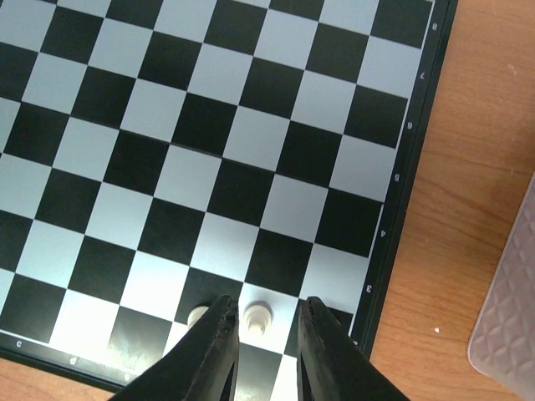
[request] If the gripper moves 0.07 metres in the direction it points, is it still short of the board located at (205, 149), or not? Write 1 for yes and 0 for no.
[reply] 1
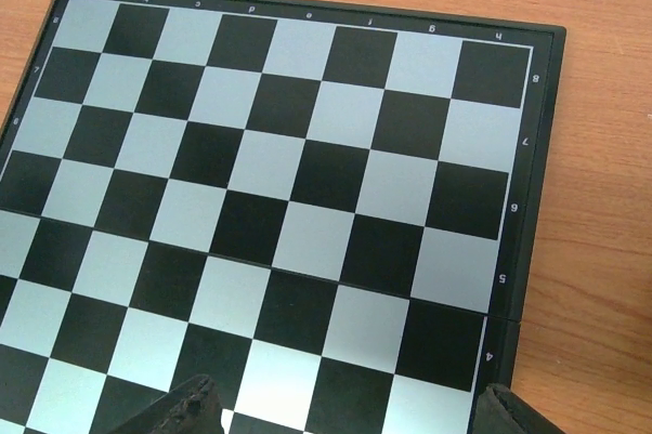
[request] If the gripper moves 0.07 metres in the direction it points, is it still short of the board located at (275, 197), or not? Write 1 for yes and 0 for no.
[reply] 1
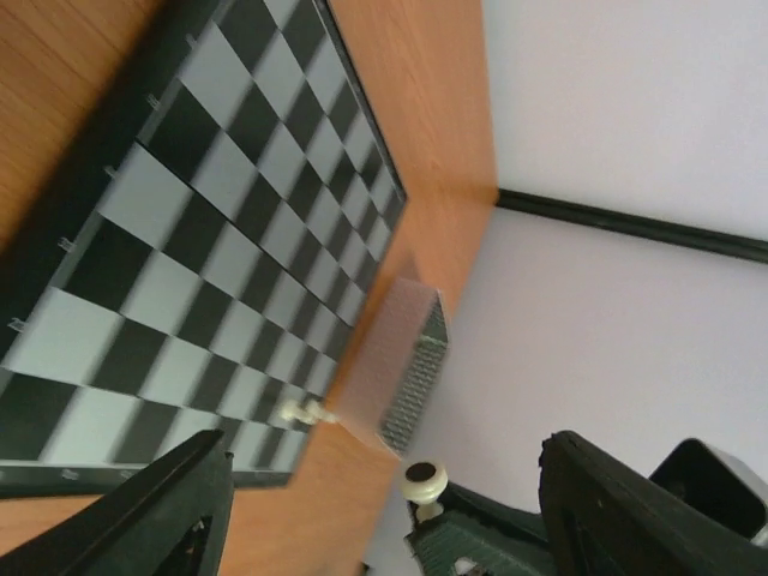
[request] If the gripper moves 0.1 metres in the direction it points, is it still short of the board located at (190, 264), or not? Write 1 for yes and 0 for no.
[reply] 1
